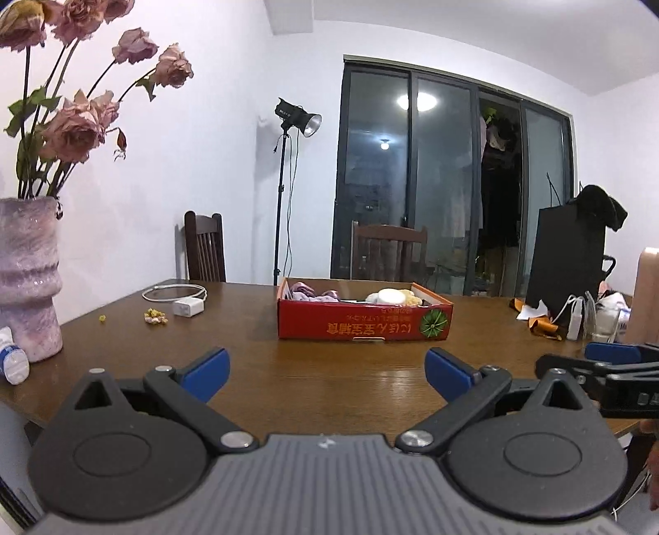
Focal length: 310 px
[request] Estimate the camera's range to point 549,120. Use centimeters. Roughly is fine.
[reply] 216 cm
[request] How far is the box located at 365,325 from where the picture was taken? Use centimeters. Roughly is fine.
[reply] 54 cm
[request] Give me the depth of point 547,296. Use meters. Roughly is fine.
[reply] 0.73 m
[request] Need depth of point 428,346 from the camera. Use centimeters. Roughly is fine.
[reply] 53 cm
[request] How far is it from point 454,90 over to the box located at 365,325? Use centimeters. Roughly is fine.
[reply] 255 cm
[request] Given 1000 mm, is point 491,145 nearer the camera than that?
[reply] no
